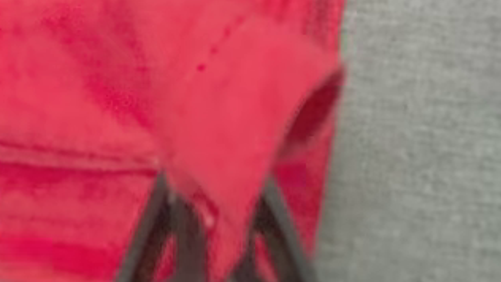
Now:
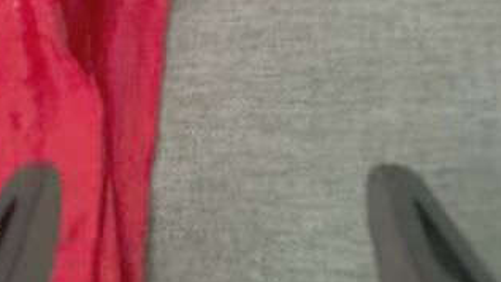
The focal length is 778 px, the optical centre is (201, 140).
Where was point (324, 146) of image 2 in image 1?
out of view
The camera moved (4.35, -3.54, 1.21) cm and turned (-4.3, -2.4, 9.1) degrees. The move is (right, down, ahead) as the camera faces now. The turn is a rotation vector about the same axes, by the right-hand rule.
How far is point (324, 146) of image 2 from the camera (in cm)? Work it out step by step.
Match in image 1: out of view, so can't triangulate
Depth by eye ≈ 14.6 cm
